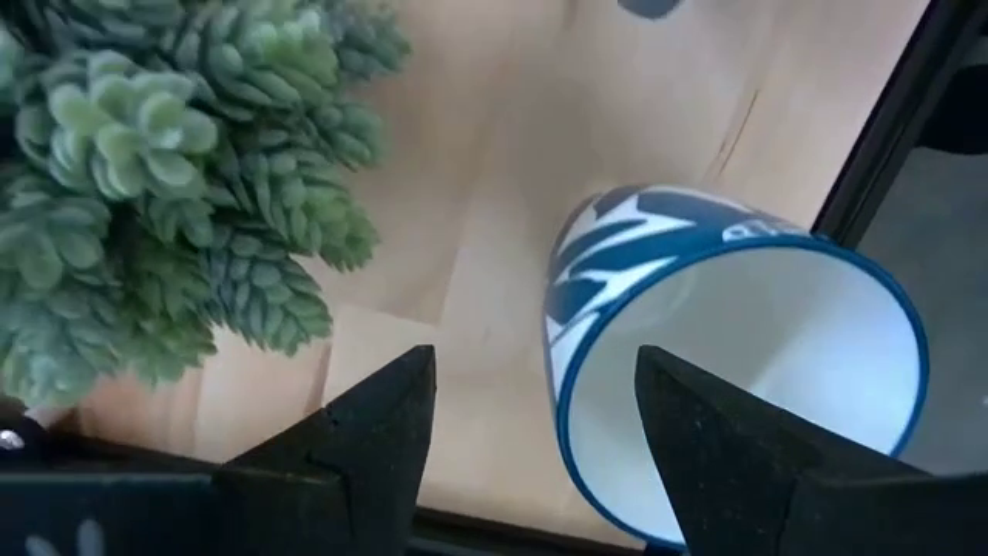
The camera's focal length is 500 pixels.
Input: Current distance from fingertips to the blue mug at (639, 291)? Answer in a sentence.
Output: I'd put it at 2.7 centimeters.
